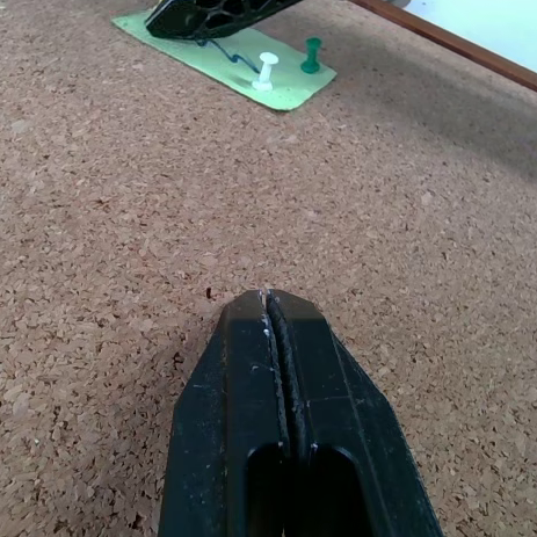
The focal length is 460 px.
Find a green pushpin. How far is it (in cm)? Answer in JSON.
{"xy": [312, 56], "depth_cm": 18.7}
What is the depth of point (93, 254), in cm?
11.2
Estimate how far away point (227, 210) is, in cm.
13.2
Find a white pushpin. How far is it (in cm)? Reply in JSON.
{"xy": [263, 71], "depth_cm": 17.1}
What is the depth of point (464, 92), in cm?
21.3
